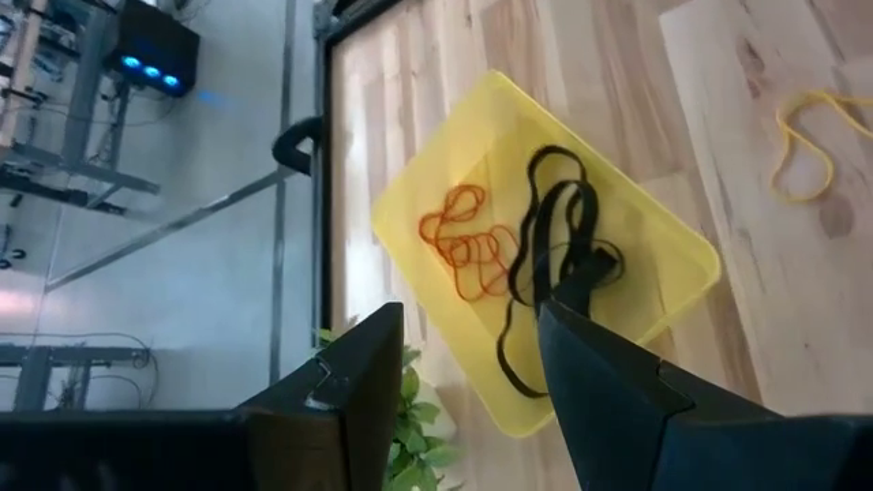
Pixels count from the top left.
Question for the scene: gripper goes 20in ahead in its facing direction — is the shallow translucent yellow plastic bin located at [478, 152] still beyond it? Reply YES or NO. NO
